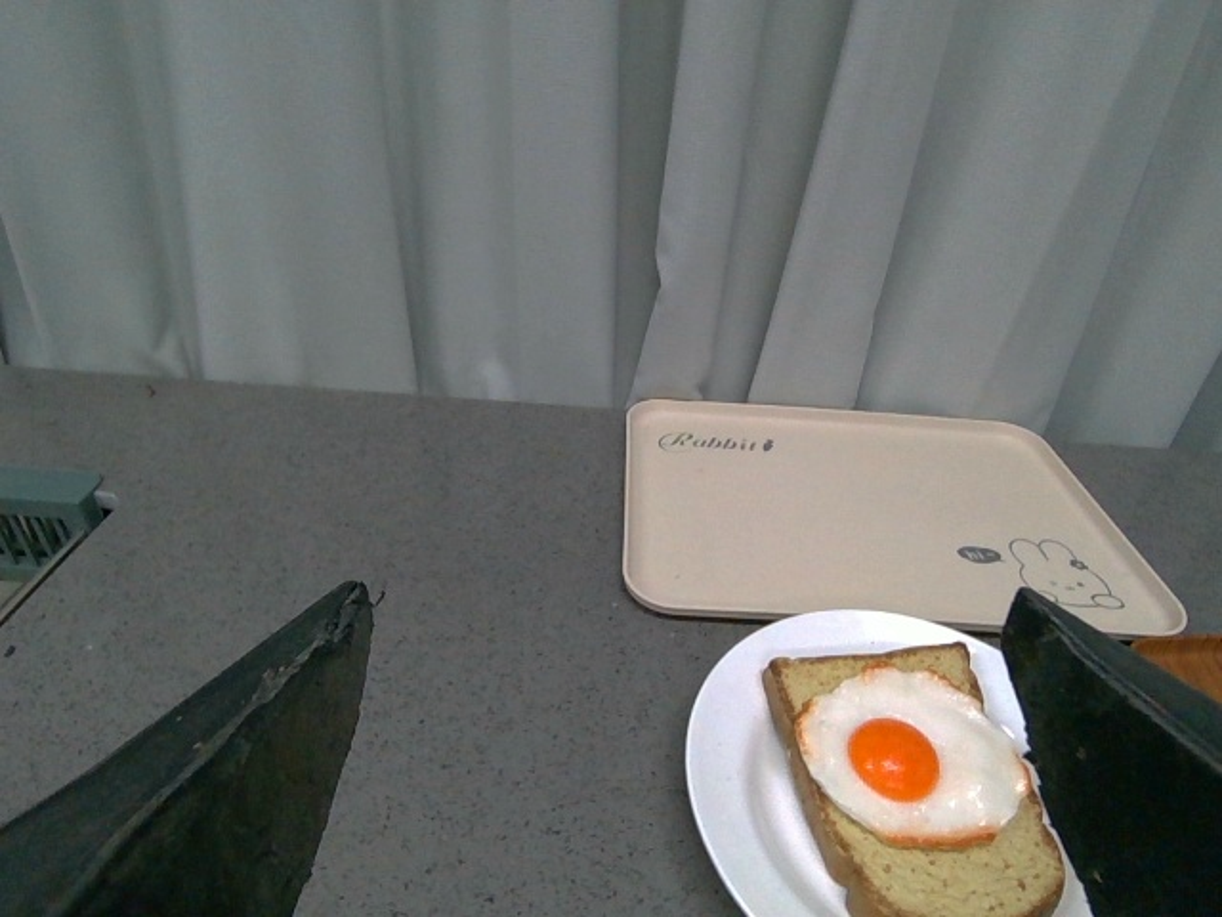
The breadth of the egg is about 4 inches.
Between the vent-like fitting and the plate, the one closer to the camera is the plate.
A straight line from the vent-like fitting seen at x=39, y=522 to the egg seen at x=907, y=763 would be 23 inches long.
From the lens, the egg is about 14 inches away.
